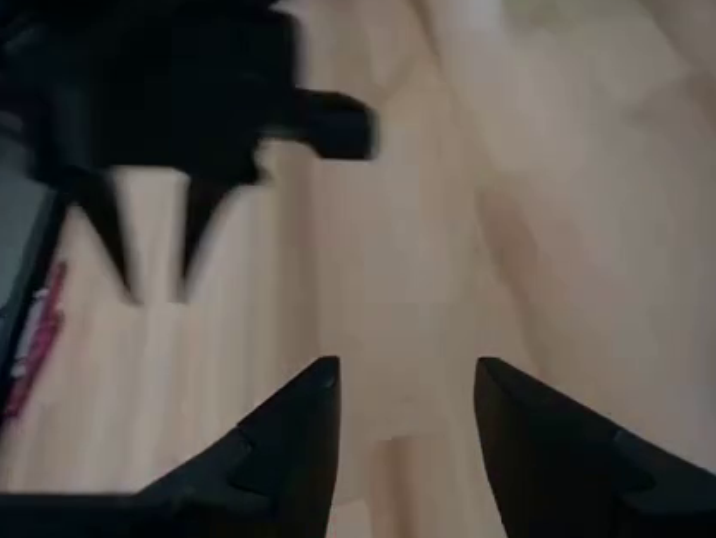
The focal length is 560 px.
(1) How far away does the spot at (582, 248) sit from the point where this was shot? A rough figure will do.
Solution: Approx. 28 cm.
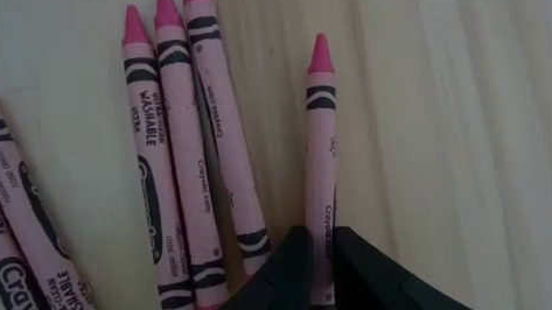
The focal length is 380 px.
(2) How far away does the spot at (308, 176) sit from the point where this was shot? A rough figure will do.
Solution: Approx. 10 cm.
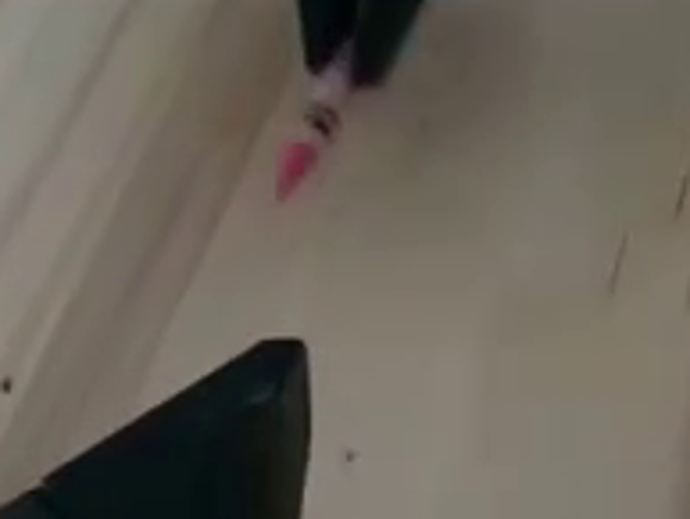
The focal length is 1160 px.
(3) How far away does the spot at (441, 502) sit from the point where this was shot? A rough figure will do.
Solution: Approx. 23 cm.
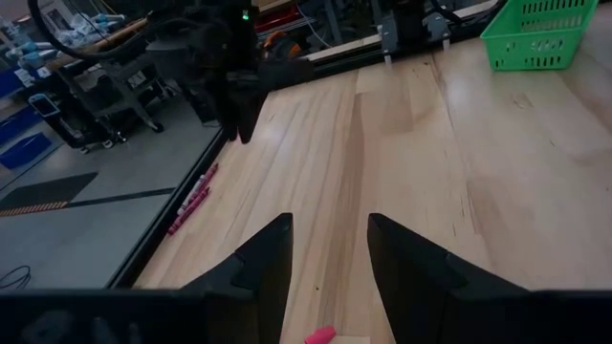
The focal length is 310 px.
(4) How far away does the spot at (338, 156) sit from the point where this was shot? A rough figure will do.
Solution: Approx. 43 cm.
